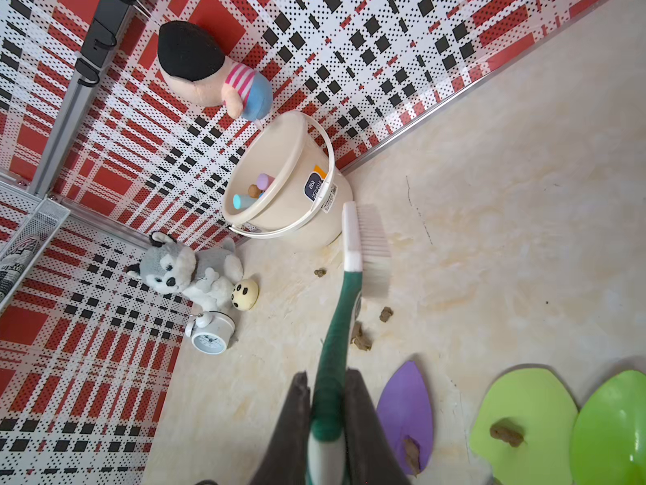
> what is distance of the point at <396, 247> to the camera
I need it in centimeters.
About 43.3 centimetres
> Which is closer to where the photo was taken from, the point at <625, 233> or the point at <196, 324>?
The point at <625, 233>
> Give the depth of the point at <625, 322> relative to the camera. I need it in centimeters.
About 23.6 centimetres
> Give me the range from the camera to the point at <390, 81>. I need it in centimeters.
About 52.6 centimetres
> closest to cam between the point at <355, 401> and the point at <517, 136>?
The point at <355, 401>
